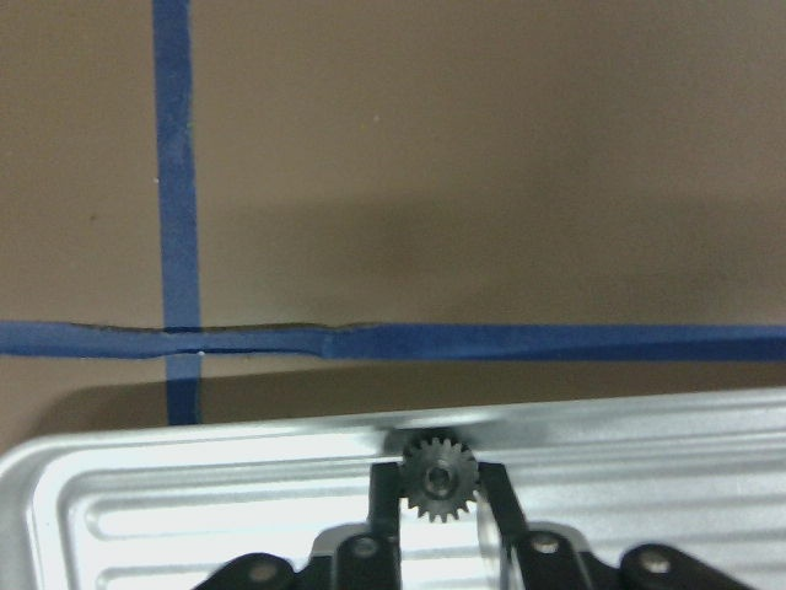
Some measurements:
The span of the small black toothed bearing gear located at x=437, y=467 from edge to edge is 2.0 cm.
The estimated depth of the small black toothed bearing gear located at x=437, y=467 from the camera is 15.0 cm.
